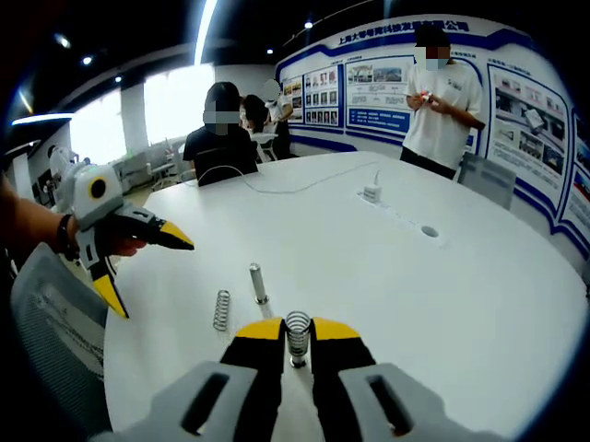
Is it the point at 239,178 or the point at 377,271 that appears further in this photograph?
the point at 239,178

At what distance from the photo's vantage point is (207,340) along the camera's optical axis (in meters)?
0.17

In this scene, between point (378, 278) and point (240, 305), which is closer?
point (240, 305)

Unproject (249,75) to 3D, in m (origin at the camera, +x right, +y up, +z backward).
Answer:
(-1.204, 3.733, -3.588)

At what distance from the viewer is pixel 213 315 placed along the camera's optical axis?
0.658 ft

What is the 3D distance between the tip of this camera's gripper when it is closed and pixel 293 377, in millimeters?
80

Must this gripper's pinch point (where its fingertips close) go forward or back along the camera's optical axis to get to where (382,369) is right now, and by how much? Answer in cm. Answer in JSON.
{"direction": "back", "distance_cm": 7.7}

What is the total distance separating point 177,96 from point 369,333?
4960mm

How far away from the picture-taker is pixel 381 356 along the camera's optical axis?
0.15 meters

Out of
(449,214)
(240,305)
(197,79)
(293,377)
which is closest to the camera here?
(293,377)

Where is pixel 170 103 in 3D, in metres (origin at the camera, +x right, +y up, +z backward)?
(-2.842, 2.753, -2.936)

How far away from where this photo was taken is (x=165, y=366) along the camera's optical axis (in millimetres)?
131

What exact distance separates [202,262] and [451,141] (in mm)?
1219

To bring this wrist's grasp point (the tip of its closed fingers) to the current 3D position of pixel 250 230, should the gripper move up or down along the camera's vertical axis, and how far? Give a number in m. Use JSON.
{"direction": "up", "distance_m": 0.056}

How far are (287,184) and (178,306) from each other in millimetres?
441

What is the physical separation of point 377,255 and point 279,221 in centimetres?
19.7

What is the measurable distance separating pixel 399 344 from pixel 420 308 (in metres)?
0.06

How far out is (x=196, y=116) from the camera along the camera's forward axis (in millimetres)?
3439

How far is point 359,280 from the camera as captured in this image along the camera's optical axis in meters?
0.25

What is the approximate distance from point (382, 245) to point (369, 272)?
72mm

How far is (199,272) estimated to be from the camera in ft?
0.86

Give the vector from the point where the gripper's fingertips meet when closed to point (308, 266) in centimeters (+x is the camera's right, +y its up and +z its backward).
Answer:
(1.0, 0.6, -14.9)

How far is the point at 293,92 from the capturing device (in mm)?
3472

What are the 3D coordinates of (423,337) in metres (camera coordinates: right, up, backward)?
(0.141, -0.124, -0.160)

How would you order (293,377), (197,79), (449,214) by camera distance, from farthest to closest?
(197,79) → (449,214) → (293,377)

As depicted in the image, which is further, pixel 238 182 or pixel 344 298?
pixel 238 182

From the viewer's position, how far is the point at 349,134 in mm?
2663
